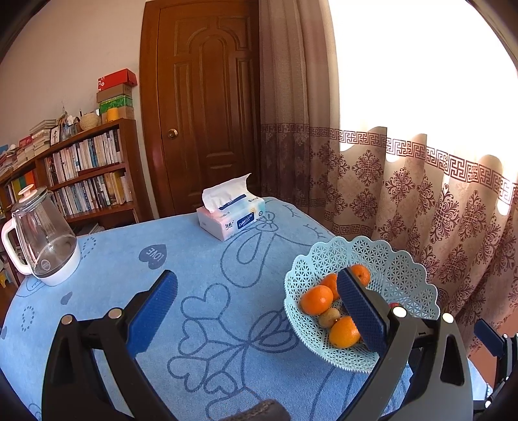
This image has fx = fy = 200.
Operator: Looking at the picture, what's the actual width of the tissue pack? Round it.
Robot: 0.13 m
Operator: camera to the tissue pack distance pls
Round it.
Robot: 0.41 m
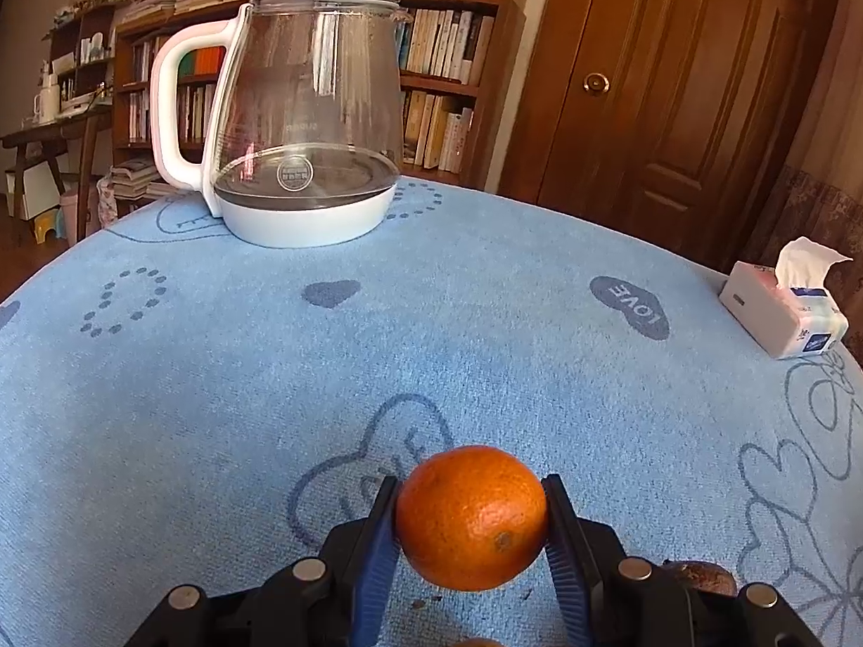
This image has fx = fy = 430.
Operator: Looking at the picture, what's the actual width of the orange at x=470, y=513? Round it.
Robot: 0.04 m
Operator: camera to the orange at x=470, y=513 distance pls
Round it.
Robot: 0.09 m
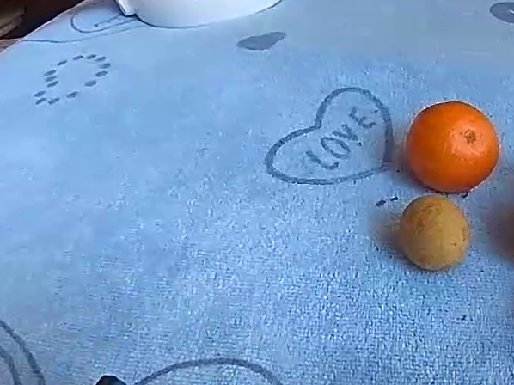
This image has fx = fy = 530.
Operator: camera to the small tan fruit at x=433, y=229 distance pls
Round it.
Robot: 0.18 m
